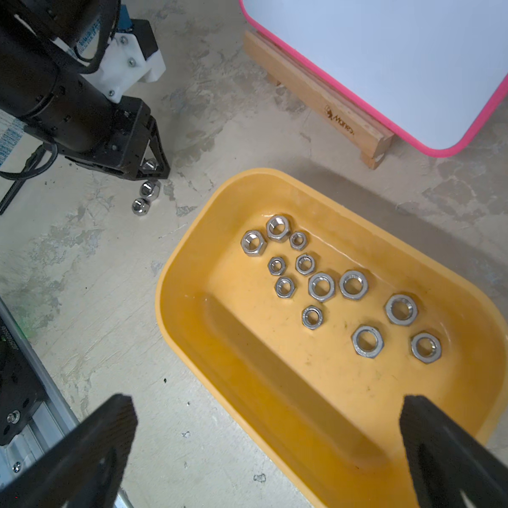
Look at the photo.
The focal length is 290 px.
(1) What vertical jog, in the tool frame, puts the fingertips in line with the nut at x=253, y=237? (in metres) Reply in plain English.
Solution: For the arm to point straight at the nut at x=253, y=237, its up/down shift in the gripper frame is 0.035m down.
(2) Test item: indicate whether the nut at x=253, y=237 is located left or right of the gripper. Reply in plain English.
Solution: To center on the nut at x=253, y=237, the arm must translate left.
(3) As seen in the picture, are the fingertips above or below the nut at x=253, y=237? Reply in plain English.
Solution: The fingertips appear below the nut at x=253, y=237 in the picture.
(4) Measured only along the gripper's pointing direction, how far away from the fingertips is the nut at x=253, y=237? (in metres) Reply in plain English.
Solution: The forward offset of the nut at x=253, y=237 from the gripper's fingertips along the gripper's axis is 0.215m.
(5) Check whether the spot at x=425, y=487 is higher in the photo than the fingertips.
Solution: No.
